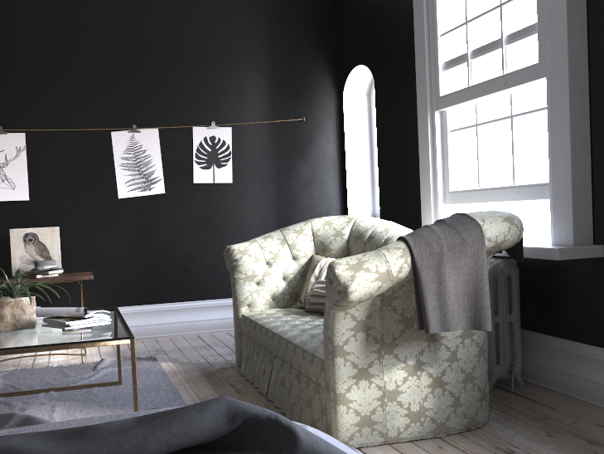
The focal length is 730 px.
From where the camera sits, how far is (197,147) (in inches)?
293

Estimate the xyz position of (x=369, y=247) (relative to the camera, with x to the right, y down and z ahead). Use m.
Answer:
(0.51, 0.16, 5.53)

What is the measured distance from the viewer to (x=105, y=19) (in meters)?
7.18

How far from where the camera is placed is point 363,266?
11.2 ft

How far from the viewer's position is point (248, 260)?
5.74 m

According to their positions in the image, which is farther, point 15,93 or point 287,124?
point 287,124

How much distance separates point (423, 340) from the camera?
12.1 ft

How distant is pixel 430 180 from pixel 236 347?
2.00 metres

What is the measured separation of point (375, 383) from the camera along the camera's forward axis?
362 cm

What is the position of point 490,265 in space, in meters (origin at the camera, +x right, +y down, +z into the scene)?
(1.18, 0.24, 4.63)

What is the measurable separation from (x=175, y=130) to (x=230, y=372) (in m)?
2.90

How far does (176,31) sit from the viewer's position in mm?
7399

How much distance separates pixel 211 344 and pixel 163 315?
0.82 m

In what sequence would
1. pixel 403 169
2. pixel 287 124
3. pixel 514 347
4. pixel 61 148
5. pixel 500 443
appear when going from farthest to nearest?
pixel 287 124 > pixel 61 148 > pixel 403 169 > pixel 514 347 > pixel 500 443

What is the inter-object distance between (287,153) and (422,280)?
4514mm

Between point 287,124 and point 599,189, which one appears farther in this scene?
point 287,124

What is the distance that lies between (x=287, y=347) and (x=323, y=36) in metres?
4.47

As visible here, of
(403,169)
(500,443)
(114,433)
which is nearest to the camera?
(114,433)

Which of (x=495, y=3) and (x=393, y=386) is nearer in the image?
(x=393, y=386)

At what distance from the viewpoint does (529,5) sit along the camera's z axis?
15.1 feet

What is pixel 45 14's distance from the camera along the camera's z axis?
23.0ft

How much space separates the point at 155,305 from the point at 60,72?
8.05 ft

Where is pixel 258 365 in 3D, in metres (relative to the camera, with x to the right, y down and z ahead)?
(-0.29, 0.94, 4.96)
